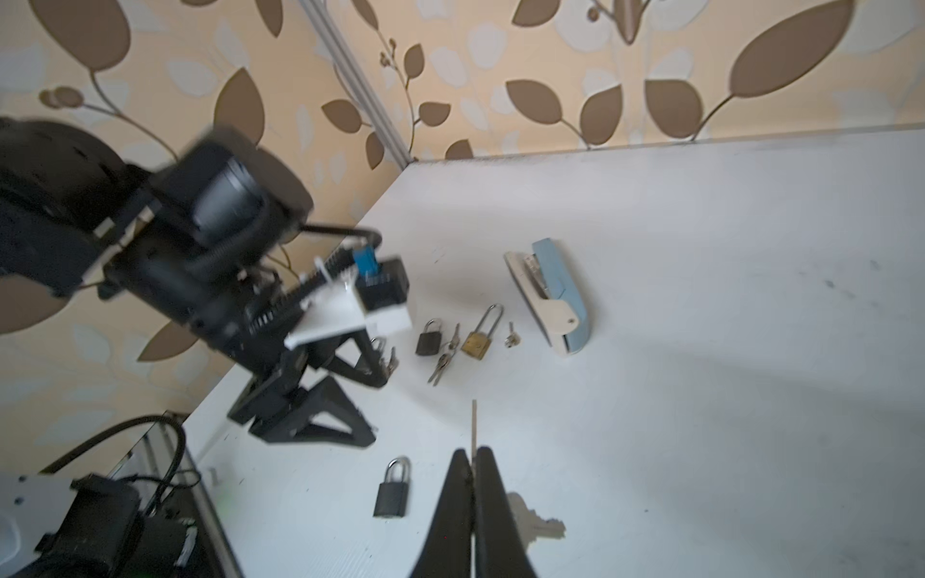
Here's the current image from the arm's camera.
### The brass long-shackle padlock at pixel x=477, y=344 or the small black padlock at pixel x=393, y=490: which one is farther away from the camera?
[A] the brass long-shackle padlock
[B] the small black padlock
[A]

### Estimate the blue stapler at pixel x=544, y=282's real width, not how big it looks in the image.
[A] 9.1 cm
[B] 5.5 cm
[B]

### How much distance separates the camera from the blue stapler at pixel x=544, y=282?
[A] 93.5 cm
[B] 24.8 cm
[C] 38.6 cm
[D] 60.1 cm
[C]

